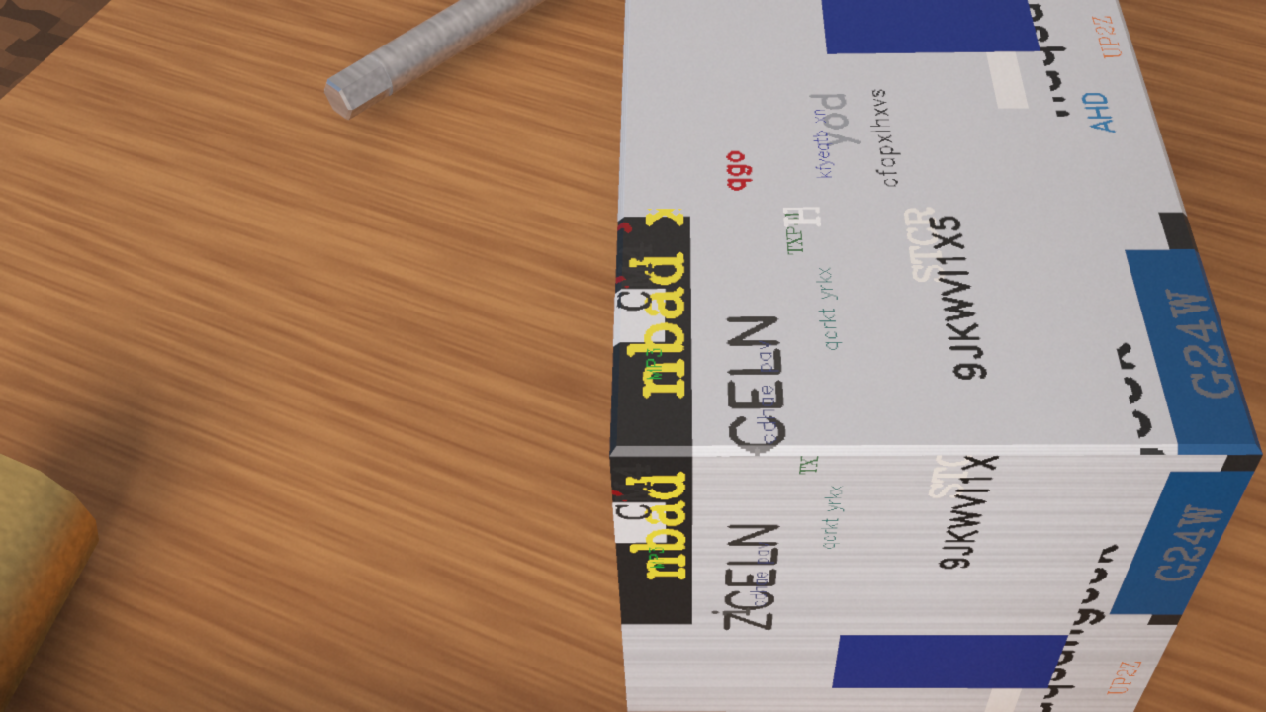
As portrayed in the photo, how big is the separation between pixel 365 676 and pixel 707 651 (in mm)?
52

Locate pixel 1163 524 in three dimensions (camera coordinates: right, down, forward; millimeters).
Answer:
(59, 19, 164)

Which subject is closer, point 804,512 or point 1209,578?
point 804,512

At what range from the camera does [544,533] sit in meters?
0.22

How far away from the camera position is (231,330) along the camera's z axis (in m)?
0.25

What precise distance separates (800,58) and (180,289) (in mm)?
121

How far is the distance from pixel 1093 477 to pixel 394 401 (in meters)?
0.12

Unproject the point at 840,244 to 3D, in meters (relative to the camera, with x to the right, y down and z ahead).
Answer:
(0.025, -0.013, 0.174)

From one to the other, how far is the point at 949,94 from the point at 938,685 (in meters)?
0.08

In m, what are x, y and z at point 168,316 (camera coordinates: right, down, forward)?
(-0.080, -0.007, 0.253)

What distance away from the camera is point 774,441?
156 millimetres

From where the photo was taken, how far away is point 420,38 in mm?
278

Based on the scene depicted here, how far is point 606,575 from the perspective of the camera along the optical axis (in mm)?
217

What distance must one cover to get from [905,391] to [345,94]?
14.7cm

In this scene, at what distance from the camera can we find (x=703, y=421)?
158 millimetres

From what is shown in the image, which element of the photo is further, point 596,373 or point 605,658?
point 596,373

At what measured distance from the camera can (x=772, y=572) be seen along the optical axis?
0.17 meters

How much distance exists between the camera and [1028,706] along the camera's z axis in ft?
0.65

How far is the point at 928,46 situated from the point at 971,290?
0.04 metres

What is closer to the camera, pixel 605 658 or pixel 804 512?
pixel 804 512

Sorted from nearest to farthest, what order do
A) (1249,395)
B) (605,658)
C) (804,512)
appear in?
(804,512) → (605,658) → (1249,395)

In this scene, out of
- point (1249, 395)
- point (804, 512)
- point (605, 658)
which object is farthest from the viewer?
point (1249, 395)

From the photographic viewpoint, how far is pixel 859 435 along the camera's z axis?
0.512 ft
